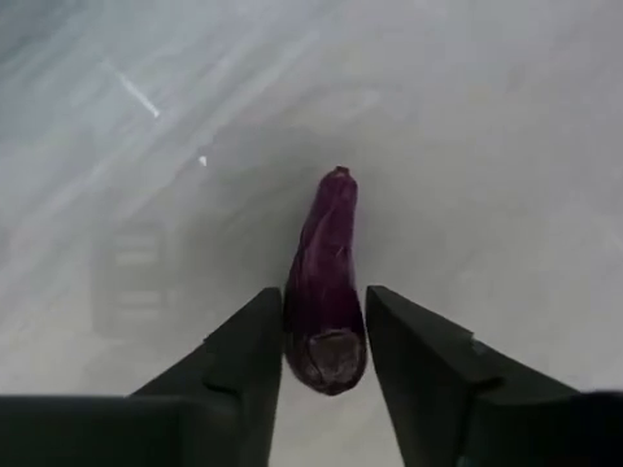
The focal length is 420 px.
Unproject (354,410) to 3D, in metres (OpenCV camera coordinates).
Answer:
(0.012, 0.051, 0.122)

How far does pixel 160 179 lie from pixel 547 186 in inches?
4.07

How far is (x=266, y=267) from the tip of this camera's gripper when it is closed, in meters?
0.018

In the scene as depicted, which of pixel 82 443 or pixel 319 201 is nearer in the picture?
pixel 82 443

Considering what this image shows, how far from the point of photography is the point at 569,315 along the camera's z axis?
0.125 metres

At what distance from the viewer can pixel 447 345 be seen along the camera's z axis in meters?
0.073

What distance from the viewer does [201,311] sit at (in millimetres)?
112

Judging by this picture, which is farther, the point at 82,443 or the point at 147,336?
the point at 147,336

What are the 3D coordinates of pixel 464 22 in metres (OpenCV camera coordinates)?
(0.038, -0.054, 0.109)

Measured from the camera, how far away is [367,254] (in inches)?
4.54

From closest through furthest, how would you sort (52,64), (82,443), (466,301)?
(82,443)
(52,64)
(466,301)

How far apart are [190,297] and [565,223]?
0.105 metres

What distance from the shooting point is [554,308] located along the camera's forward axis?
0.407 ft

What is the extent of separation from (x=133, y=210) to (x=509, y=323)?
0.109 metres

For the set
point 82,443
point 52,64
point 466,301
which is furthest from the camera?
point 466,301

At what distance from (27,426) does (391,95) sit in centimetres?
10.2

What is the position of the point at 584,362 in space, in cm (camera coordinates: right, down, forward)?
(8.0, 3.8, 12.8)

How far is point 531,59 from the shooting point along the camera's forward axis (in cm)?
11.3

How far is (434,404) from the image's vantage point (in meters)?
0.069

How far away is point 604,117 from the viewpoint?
118 mm

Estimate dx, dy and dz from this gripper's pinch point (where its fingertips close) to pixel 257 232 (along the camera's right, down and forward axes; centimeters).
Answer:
(-1.7, -2.0, 0.1)

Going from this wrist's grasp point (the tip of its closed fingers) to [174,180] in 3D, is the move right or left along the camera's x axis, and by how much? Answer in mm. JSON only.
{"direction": "left", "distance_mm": 38}

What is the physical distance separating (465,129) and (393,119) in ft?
0.063

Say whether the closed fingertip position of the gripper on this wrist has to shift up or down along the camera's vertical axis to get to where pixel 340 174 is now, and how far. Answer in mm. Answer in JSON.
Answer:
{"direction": "up", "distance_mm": 34}

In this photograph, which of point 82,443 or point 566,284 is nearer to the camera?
point 82,443

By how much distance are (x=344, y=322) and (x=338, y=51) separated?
67mm

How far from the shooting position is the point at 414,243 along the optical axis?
0.116m
